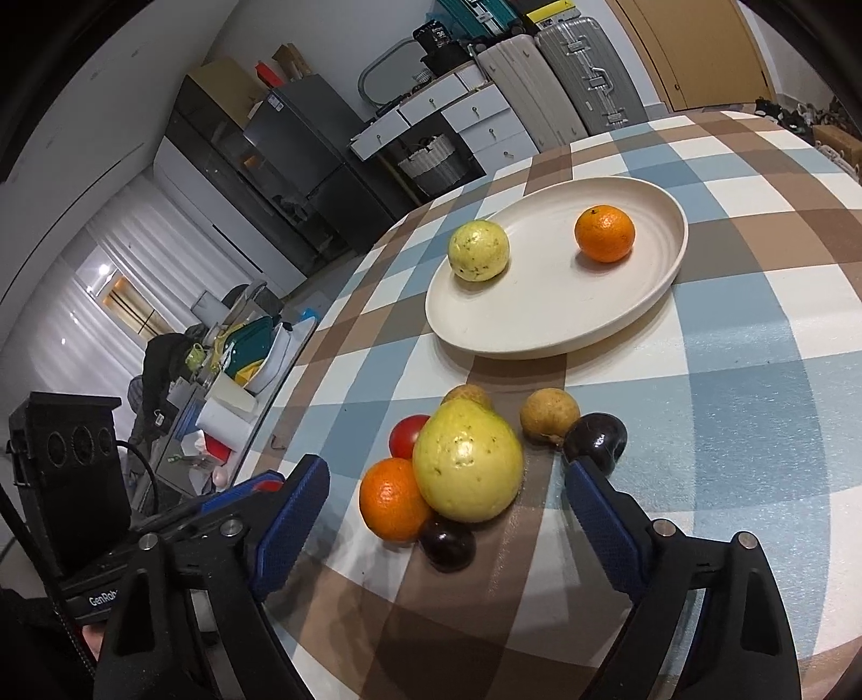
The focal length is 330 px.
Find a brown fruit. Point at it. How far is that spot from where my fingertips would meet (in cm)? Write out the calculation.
Where the fingertips would meet: at (450, 464), depth ≈ 12.9 cm
Brown fruit: at (550, 413), depth ≈ 13.7 cm
Forward = object depth - fingertip depth = 13.7 - 12.9 = 0.8 cm
Right of the fingertips ≈ 4.3 cm
Down from the fingertips ≈ -1.9 cm
Total distance = √(forward² + right² + down²) = √(0.8² + 4.3² + (-1.9)²) = 4.8 cm
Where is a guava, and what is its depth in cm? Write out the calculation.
Pixel: (478, 251)
Edge pixels: (447, 252), (509, 249)
Apparent size = √((509 - 447)² + (252 - 249)²) = 62 px
Real size ≈ 4.7 cm
Depth = focal length × real size / apparent size = 330 × 4.7 / 62 = 25.0 cm
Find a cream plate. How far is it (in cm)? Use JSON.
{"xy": [544, 323], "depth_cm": 19.9}
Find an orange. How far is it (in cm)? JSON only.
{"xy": [605, 226], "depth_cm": 17.2}
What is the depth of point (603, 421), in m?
0.119
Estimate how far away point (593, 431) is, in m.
0.118
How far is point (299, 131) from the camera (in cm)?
156.7
